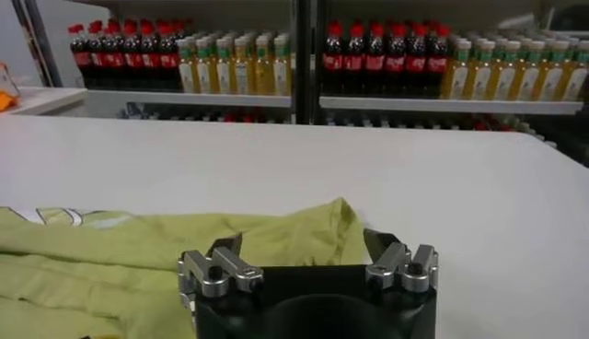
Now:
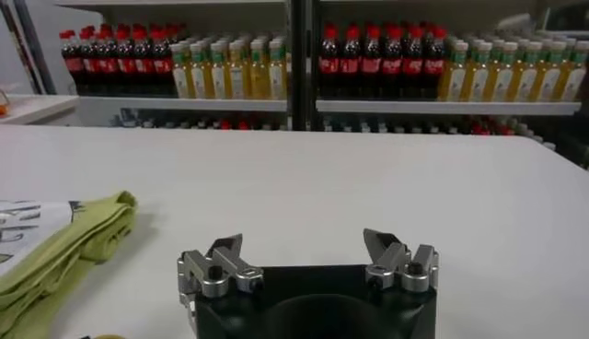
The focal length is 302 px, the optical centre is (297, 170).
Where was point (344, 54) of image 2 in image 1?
[348, 51]
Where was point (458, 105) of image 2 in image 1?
[460, 103]
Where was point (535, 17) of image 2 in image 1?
[539, 16]
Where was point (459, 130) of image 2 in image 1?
[461, 127]
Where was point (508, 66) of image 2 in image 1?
[510, 65]
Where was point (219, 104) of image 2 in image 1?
[224, 99]
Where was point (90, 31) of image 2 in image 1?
[98, 26]
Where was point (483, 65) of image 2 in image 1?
[486, 64]
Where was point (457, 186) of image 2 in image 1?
[455, 179]
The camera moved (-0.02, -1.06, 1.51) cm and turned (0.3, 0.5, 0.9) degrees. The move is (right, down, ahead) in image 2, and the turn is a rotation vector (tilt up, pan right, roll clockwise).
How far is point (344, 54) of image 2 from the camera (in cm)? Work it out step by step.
Same point in image 1: (348, 51)
Lens distortion: small
Without the rotation = (348, 51) rotated by (-0.3, -0.5, -0.9) degrees = (343, 52)
Disparity in y = 52 - 54 = -2 px, too small to triangulate
Depth by eye ≈ 103.8 cm
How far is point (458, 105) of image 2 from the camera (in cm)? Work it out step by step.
Same point in image 1: (460, 103)
Lens distortion: small
Without the rotation = (460, 103) rotated by (-0.3, -0.5, -0.9) degrees = (455, 102)
Disparity in x = 455 - 458 = -3 px, too small to triangulate
Depth by eye ≈ 103.2 cm
